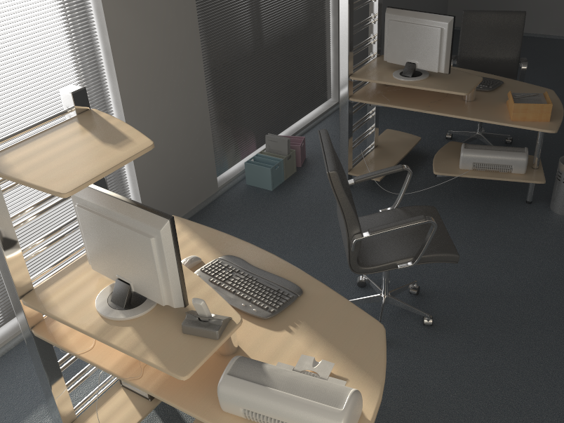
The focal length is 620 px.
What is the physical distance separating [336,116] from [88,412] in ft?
13.1

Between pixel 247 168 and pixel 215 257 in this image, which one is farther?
pixel 247 168

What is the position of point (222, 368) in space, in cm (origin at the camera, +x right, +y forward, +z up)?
(-22, 223, -57)

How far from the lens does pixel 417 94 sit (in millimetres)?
4444

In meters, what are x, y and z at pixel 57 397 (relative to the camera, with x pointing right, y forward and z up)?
(-0.98, 2.69, -0.81)

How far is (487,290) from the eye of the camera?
145 inches

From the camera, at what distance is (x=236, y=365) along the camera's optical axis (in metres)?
2.03

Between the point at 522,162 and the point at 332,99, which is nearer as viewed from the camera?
the point at 522,162

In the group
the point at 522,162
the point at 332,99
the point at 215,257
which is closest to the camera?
the point at 215,257

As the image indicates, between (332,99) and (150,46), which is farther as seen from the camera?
(332,99)

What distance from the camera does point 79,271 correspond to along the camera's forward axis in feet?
8.27

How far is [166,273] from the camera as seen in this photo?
83.7 inches

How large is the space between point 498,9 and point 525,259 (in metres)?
5.16

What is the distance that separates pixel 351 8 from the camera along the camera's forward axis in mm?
4181

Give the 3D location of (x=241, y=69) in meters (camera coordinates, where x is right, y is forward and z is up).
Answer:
(-0.32, 4.86, 1.10)

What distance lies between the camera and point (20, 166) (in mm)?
2044

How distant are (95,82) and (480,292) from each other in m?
2.57

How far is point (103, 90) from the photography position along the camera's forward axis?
146 inches

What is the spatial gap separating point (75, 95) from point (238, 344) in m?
1.14

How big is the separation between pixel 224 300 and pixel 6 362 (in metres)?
1.73

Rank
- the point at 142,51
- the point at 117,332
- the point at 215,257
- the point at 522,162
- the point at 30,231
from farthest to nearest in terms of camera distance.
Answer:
the point at 522,162 > the point at 142,51 > the point at 30,231 > the point at 215,257 > the point at 117,332

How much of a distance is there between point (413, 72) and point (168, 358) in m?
2.92

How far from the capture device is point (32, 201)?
3.45m
